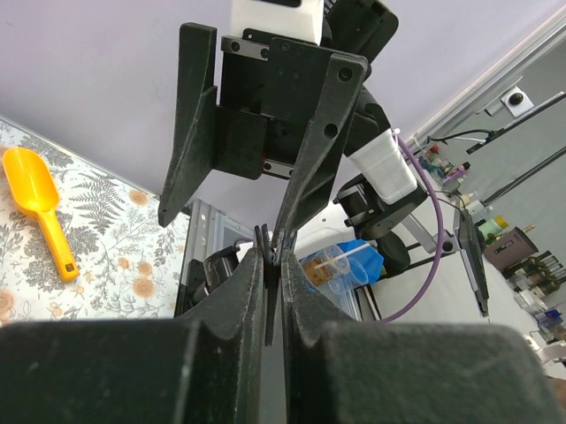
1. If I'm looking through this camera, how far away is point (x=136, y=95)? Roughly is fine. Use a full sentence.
Point (x=136, y=95) lies at roughly 67 cm from the camera.
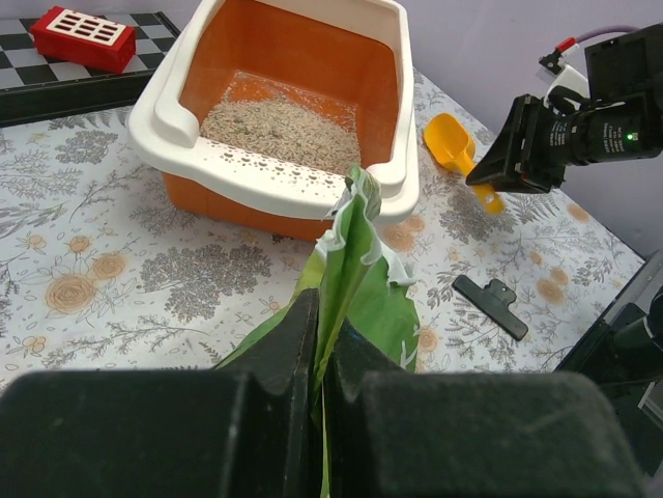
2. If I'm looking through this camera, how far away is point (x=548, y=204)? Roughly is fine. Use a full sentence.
Point (x=548, y=204) lies at roughly 67 cm from the camera.
